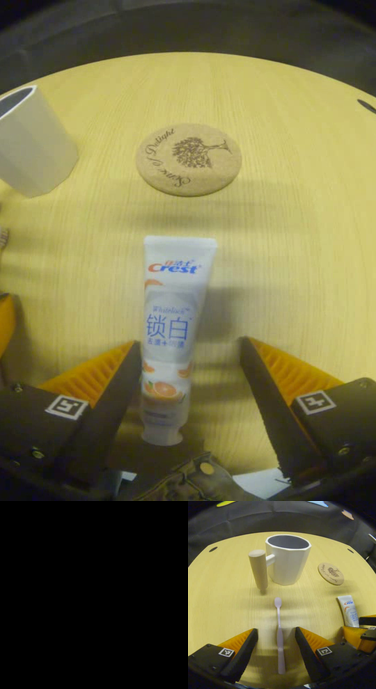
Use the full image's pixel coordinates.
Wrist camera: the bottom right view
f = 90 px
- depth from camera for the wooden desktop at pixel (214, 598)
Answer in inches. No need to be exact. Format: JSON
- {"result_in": 8}
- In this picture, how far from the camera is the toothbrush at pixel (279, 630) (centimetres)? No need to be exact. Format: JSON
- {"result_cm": 15}
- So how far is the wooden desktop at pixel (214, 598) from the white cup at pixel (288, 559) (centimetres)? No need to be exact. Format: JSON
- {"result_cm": 21}
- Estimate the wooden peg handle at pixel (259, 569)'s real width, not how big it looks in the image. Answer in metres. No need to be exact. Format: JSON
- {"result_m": 0.02}
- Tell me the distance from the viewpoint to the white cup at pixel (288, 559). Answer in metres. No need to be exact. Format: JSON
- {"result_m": 0.13}
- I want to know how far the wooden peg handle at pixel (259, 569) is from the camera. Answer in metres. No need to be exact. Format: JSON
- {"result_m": 0.12}
